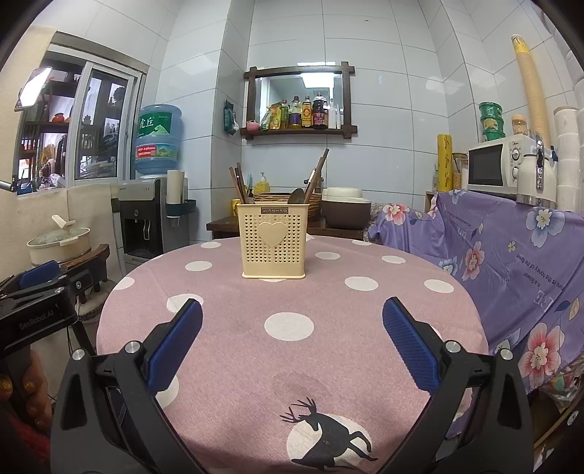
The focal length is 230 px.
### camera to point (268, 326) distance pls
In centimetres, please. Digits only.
29.7

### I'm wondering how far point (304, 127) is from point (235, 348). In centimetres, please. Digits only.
133.4

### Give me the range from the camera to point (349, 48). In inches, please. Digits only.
45.7

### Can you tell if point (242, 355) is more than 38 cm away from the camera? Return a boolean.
false

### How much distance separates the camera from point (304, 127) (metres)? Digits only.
1.292

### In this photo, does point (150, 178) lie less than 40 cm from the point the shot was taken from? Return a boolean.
false

